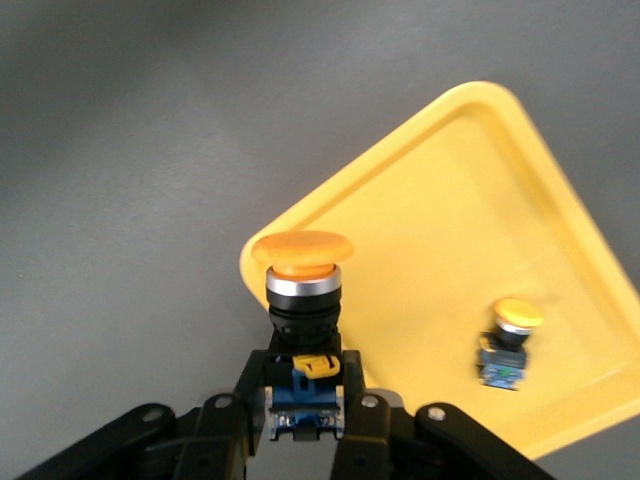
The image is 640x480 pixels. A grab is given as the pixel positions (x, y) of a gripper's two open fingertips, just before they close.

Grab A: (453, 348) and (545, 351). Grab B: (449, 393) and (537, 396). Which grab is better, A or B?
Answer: A

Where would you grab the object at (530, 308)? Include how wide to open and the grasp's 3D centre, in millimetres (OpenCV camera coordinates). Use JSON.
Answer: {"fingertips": [[469, 333], [532, 342]], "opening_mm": 59, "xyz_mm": [167, 91, 362]}

